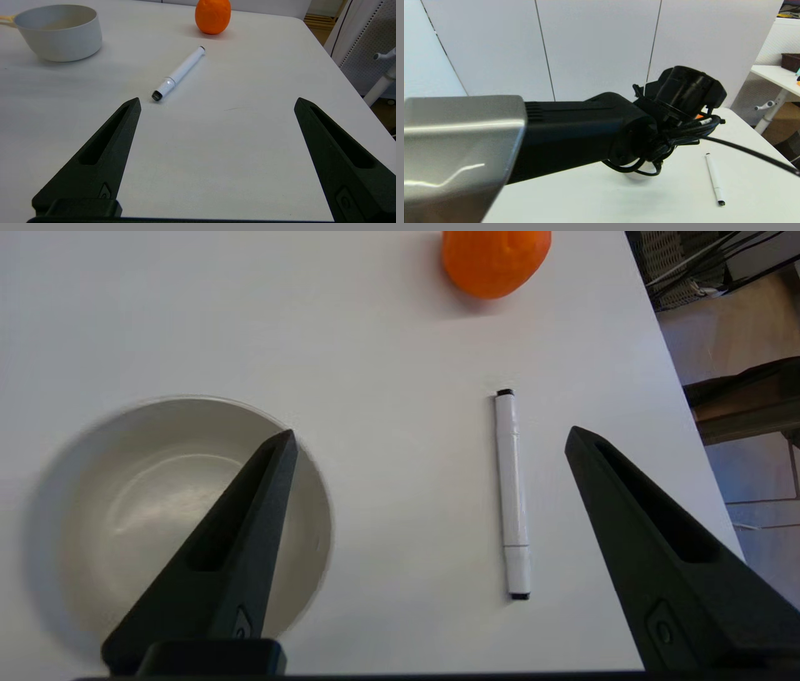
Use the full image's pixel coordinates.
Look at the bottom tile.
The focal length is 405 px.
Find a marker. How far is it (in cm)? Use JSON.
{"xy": [512, 493], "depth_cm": 30.0}
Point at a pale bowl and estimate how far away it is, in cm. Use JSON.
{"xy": [124, 511], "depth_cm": 19.0}
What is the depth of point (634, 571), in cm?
8.9
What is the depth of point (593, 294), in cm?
40.4
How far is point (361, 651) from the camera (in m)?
0.232
